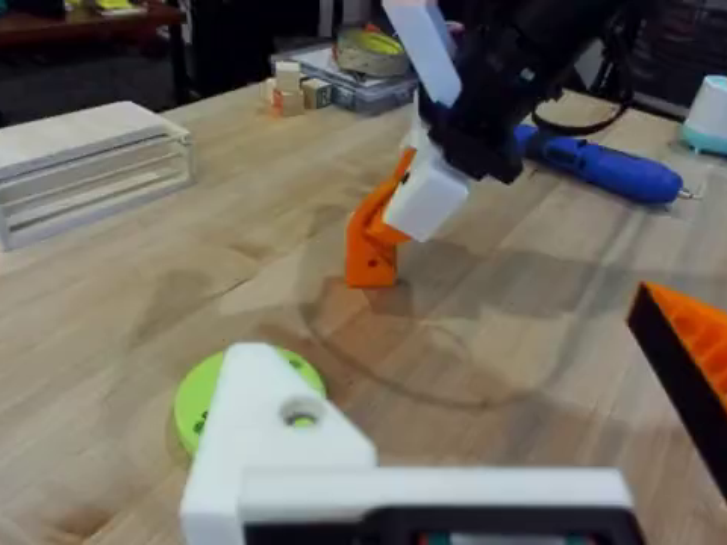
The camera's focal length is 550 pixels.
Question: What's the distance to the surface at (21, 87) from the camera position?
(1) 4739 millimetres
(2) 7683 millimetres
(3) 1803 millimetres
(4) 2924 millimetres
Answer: 4

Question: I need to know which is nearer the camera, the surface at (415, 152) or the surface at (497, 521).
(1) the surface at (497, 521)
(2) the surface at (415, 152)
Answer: 1

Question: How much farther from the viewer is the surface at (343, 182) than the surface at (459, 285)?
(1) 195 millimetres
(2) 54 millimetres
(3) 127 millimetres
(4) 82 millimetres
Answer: 3

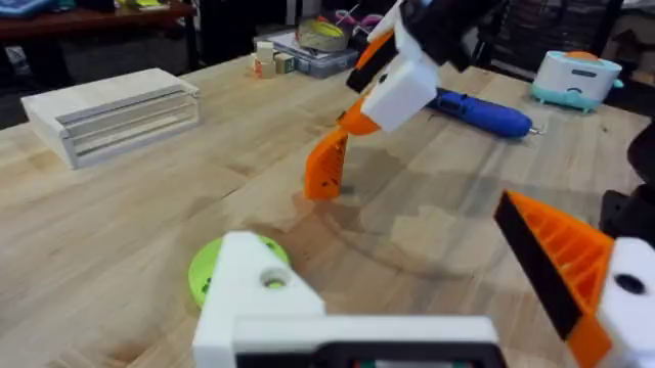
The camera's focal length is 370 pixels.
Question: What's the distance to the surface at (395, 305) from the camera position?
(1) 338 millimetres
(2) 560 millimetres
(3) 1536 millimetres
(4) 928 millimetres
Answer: 1

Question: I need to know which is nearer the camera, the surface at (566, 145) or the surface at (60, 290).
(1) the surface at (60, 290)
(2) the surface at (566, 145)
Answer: 1

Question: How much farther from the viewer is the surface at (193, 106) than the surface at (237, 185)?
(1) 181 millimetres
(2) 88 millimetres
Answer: 2

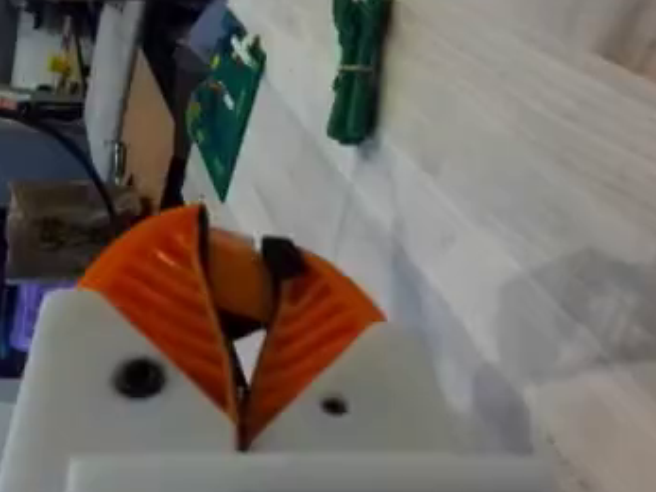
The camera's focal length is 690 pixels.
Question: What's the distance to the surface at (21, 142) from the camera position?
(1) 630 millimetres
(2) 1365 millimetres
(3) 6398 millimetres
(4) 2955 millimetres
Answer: 4

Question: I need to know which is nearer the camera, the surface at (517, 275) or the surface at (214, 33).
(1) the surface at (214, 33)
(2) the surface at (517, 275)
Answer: 2

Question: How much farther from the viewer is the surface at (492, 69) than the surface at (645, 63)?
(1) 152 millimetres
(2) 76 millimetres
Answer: 2

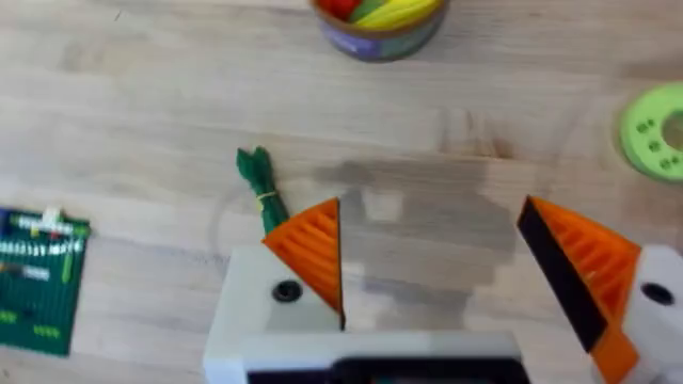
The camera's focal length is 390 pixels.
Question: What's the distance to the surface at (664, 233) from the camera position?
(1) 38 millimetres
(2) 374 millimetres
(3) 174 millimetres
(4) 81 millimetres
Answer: 2

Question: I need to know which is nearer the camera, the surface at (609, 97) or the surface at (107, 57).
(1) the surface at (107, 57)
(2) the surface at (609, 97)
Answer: 2

